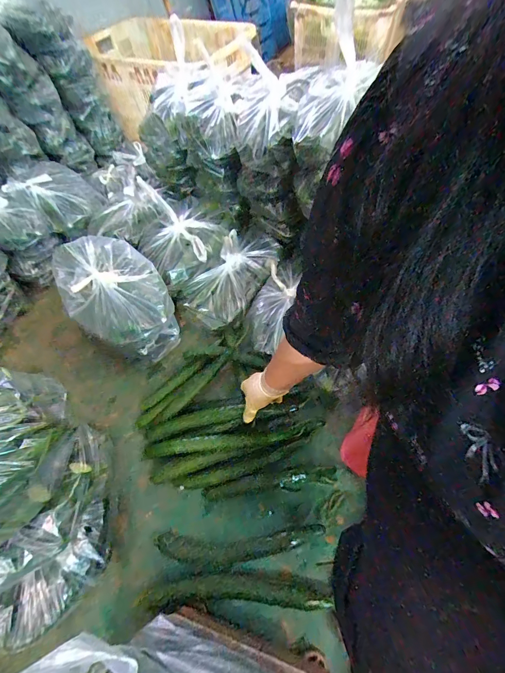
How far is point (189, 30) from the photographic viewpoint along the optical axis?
1.190 metres

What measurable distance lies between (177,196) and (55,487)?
935 mm

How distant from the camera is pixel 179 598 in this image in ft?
1.832

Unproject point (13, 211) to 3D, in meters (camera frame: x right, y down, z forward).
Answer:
(-0.685, -0.360, 0.888)

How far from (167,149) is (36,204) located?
1.429ft

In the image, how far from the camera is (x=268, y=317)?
822 mm

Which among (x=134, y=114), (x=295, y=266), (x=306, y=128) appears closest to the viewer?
(x=306, y=128)

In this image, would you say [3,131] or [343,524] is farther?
[3,131]

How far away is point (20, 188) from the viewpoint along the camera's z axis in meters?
0.950

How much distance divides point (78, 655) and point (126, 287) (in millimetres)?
612

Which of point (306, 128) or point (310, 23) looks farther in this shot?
point (310, 23)

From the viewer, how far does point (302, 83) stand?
817 mm

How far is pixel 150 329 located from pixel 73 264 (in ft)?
0.820

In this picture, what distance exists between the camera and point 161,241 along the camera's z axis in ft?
2.859

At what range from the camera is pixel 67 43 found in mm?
971

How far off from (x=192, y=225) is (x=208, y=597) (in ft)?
2.891

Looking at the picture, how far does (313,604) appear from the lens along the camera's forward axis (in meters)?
0.537

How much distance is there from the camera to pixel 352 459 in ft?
2.241

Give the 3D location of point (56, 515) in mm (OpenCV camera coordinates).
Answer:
(-304, 278, 482)

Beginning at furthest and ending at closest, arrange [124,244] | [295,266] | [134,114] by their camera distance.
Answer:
[134,114] → [295,266] → [124,244]

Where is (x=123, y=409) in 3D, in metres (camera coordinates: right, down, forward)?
(-0.339, 0.192, 0.817)

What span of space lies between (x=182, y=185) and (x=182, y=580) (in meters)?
1.103

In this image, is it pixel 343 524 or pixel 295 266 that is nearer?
pixel 343 524
